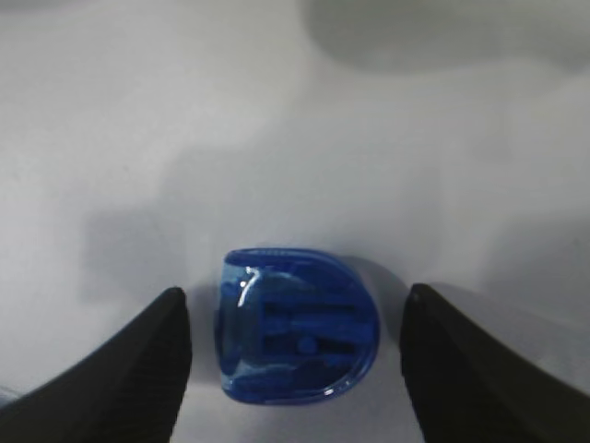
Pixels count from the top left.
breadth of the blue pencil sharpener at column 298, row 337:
0.041m
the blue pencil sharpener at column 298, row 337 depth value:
0.111m
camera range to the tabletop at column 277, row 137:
0.127m
